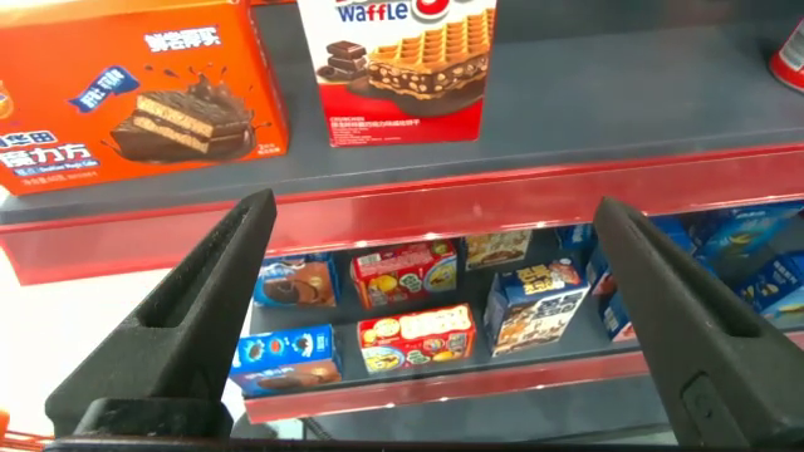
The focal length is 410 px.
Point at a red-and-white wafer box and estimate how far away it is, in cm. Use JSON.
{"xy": [402, 63], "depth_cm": 22.1}
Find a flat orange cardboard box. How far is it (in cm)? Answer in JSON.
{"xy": [126, 93], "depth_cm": 21.6}
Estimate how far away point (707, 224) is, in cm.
59.7
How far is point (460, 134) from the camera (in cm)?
26.2
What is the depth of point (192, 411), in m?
0.07
